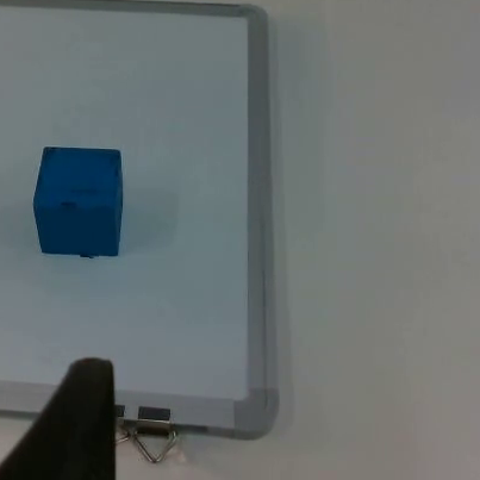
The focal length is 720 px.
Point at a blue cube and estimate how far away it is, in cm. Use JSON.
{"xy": [79, 201], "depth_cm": 42.6}
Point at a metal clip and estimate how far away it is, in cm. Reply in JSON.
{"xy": [151, 431], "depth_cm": 39.7}
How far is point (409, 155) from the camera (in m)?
0.529
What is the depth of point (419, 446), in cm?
39.0
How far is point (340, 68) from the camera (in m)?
0.595
